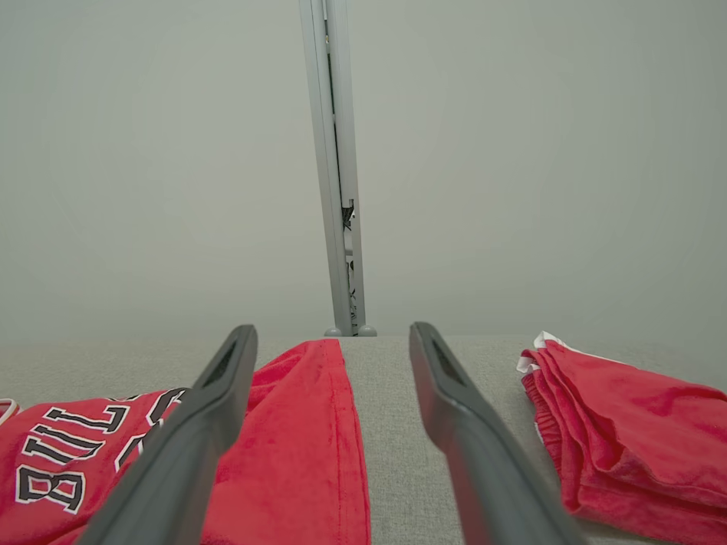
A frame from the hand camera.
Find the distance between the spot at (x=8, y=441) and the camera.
23 centimetres

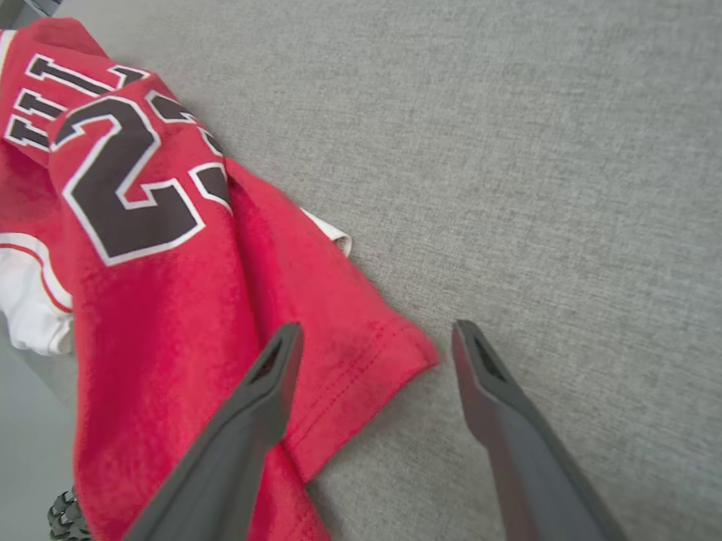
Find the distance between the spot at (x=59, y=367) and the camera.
25 centimetres

